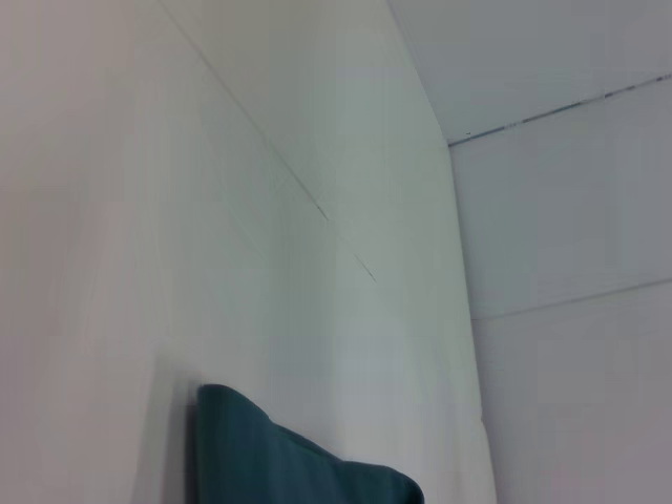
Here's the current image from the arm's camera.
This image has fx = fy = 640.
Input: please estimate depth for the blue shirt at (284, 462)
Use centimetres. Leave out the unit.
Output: 38.0
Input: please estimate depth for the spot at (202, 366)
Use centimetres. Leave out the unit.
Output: 33.9
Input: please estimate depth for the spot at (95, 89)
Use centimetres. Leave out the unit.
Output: 31.5
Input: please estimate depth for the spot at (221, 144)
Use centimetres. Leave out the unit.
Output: 42.1
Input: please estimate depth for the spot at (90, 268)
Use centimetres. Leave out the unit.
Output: 28.2
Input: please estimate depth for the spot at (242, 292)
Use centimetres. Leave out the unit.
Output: 39.7
